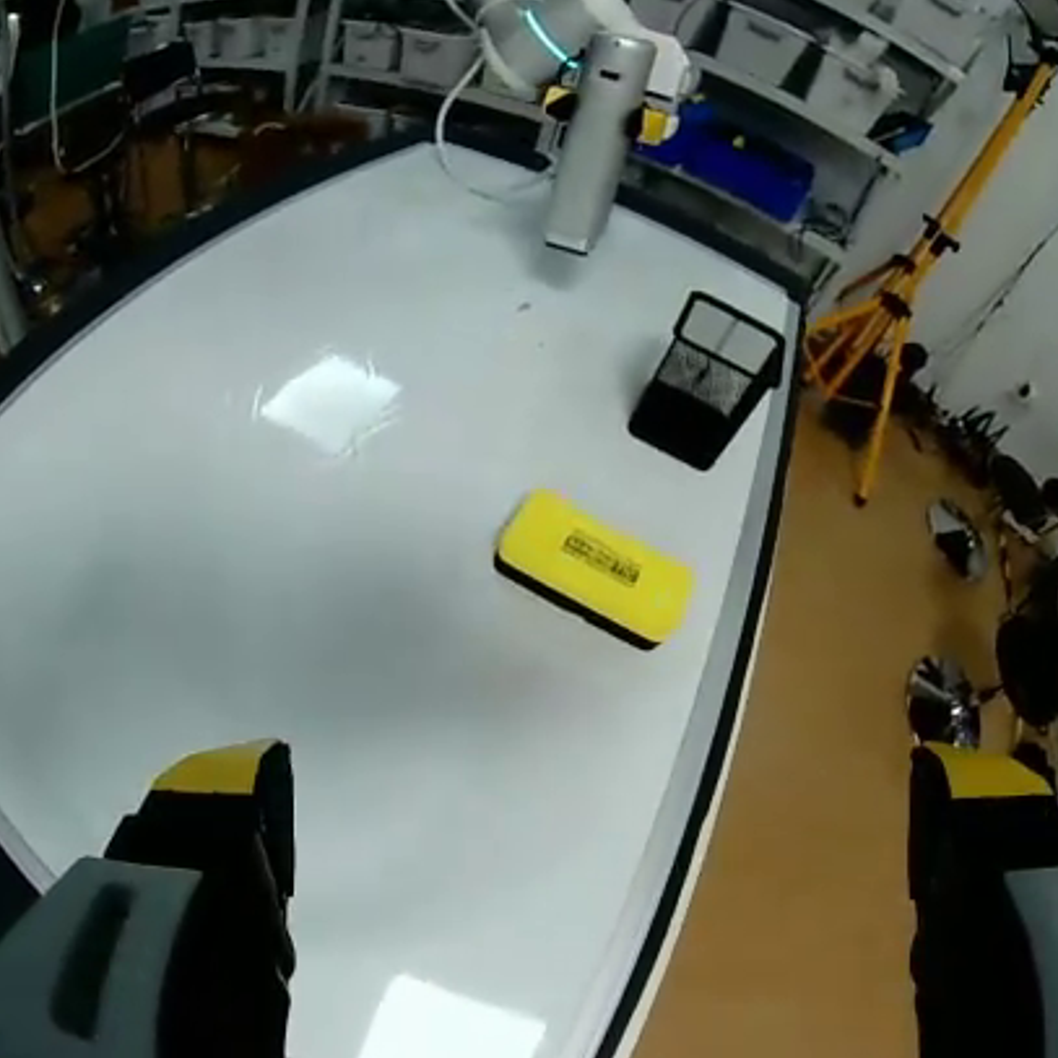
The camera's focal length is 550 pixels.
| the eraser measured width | 5.2cm |
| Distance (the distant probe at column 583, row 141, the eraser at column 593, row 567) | 30.8cm |
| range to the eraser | 30.7cm |
